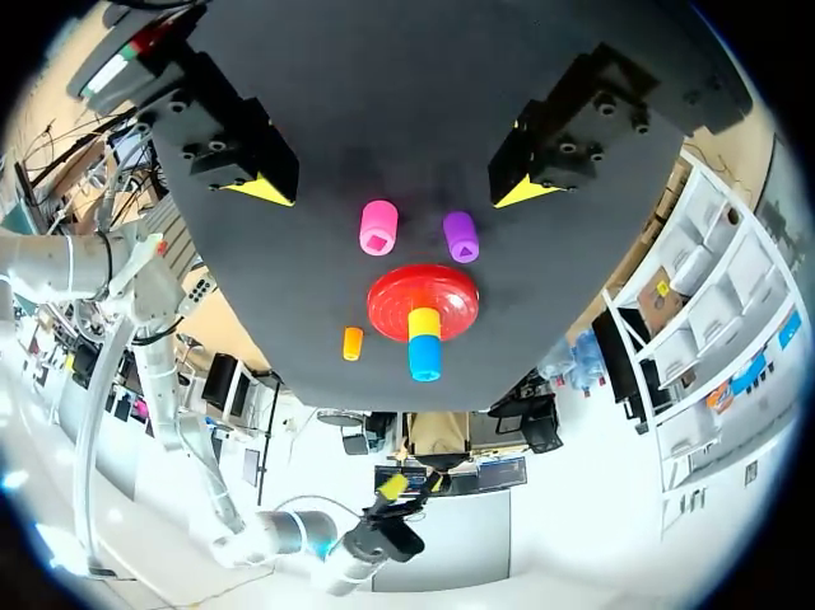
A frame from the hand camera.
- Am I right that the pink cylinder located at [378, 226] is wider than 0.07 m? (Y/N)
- N
